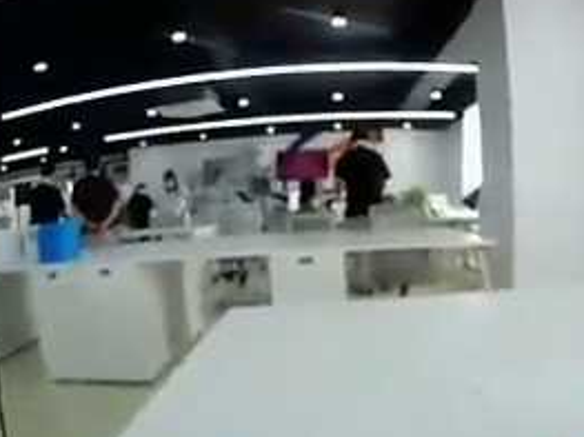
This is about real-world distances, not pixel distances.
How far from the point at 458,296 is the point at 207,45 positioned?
411.7 cm

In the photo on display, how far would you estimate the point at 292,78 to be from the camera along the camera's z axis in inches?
202.85

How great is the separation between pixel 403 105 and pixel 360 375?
477.4 centimetres

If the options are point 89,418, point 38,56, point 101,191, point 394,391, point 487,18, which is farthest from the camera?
point 101,191

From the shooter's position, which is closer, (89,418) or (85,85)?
(89,418)

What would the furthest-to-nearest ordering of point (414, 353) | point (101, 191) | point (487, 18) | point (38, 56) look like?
point (101, 191), point (38, 56), point (487, 18), point (414, 353)

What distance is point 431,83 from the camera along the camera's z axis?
4.92 m

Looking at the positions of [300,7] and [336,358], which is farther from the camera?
[300,7]

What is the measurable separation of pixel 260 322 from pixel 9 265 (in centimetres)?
259.2

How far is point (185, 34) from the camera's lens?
417.2 cm

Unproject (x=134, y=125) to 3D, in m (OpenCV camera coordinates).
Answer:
(-1.944, -1.125, 5.401)

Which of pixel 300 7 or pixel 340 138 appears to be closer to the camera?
pixel 300 7

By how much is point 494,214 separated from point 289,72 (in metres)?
3.00

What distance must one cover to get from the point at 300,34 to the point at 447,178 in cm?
221.4

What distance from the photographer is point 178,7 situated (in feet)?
12.02

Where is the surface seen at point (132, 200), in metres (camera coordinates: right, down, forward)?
(-1.920, -0.236, 5.378)

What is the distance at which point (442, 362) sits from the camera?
64.5 centimetres

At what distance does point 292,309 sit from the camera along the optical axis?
1.09 meters

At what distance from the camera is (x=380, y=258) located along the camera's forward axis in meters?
3.27

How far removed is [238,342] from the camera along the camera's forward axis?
86.2cm

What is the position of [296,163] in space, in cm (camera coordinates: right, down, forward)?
(3.7, -58.8, 502.1)

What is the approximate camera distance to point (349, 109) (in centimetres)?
512.6

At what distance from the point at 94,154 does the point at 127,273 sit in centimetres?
347.6
